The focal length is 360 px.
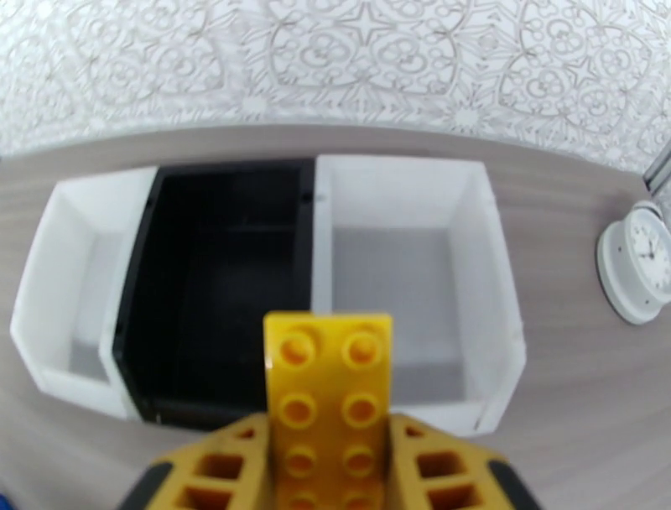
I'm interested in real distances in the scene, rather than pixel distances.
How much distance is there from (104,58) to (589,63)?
1.803 ft

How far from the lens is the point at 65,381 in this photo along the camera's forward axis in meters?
0.19

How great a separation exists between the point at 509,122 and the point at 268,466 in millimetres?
414

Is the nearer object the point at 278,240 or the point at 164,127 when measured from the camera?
the point at 278,240

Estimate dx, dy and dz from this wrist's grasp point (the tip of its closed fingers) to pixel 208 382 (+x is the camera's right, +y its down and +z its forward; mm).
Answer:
(-94, 43, 146)

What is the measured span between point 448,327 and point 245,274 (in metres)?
0.17

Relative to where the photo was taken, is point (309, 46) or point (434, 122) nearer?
point (309, 46)

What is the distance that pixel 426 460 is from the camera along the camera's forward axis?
6.9cm

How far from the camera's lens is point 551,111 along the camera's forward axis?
0.32 m

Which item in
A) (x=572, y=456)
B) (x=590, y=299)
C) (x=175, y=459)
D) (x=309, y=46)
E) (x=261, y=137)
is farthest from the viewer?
(x=261, y=137)

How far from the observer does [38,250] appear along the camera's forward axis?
0.681 ft

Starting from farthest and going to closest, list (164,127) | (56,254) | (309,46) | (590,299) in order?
1. (164,127)
2. (309,46)
3. (590,299)
4. (56,254)

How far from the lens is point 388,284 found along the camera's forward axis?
27.0cm

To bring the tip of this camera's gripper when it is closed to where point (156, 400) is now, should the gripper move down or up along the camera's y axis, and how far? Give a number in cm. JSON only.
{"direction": "down", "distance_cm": 4.3}

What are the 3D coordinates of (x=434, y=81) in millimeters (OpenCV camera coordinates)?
(108, -183, 320)

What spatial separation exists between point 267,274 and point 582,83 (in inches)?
15.46

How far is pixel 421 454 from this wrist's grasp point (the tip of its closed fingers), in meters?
0.03

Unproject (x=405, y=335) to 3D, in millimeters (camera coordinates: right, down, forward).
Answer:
(55, 58, 252)

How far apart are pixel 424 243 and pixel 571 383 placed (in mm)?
184

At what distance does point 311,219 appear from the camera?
0.21 metres

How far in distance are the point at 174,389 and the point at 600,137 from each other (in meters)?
0.55

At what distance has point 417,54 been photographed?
294 millimetres

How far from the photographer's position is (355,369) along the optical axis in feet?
0.26

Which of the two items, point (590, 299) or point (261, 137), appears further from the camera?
point (261, 137)

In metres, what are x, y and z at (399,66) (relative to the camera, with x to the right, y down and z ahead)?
(0.069, -0.193, 0.310)

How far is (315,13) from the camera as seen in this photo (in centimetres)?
26.2

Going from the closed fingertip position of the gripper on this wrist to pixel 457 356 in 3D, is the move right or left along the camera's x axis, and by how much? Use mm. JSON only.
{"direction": "right", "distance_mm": 92}
